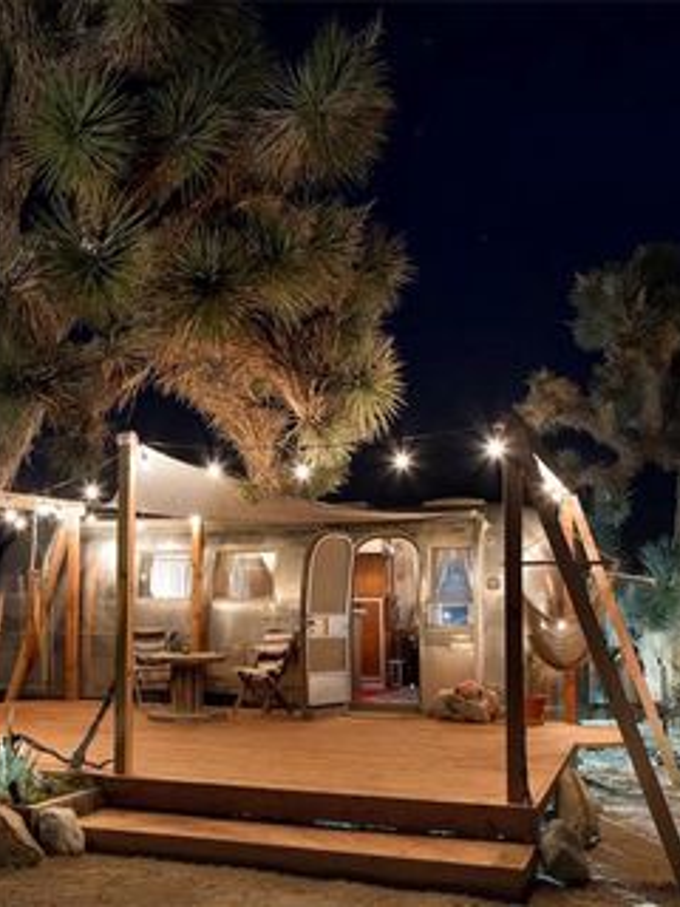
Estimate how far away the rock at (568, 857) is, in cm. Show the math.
Edges: (563, 821), (563, 885)
Physical size ≈ 35.3 cm
Size in the image = 885 - 821 = 64 px
Focal length ≈ 1110 px
Distance from the camera = focal length · physical size / size in the image = 1110 · 35.3 / 64 = 612.2 cm
